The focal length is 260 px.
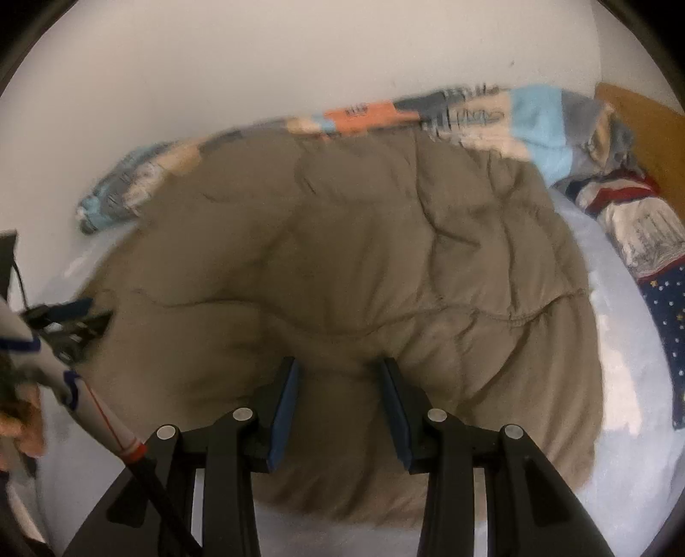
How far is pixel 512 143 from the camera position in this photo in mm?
353

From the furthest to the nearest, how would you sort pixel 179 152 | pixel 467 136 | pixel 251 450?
pixel 179 152, pixel 467 136, pixel 251 450

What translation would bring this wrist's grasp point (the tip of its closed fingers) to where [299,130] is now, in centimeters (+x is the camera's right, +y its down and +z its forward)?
(-8.6, -40.0, 36.2)

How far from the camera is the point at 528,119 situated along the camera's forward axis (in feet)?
1.073

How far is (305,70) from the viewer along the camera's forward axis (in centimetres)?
67.2

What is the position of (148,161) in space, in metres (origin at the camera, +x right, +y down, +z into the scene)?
(-0.648, -0.457, 0.630)

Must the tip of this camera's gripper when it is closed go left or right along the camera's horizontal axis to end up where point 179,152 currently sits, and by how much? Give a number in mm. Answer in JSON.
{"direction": "left", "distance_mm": 500}

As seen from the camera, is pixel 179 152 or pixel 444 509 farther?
pixel 179 152

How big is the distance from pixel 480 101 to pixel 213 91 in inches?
39.10

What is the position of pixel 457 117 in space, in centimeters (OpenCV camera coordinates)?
(25.8, -38.5, 42.8)

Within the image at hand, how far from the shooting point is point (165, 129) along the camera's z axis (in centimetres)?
87.1

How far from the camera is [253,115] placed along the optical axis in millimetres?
826

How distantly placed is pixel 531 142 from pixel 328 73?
71.6 centimetres

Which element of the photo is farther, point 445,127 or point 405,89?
point 405,89

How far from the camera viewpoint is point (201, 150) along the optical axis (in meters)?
0.526

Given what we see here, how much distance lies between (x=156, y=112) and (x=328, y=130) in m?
1.047

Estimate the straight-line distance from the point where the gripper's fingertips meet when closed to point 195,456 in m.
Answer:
0.085

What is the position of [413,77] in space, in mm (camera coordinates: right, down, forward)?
(254, -736, 630)

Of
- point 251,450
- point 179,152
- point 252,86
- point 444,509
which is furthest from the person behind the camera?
point 252,86

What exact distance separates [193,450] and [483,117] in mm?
634

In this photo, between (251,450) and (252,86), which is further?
(252,86)

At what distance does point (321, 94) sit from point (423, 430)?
3.344ft

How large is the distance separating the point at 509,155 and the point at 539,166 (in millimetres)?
71

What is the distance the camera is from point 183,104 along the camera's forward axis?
30.85 inches

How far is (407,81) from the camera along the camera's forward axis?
64.5 cm

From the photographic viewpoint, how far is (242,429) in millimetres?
65

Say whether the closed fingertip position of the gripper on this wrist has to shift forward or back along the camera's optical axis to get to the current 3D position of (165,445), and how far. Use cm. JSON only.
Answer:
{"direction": "back", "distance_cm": 7.6}
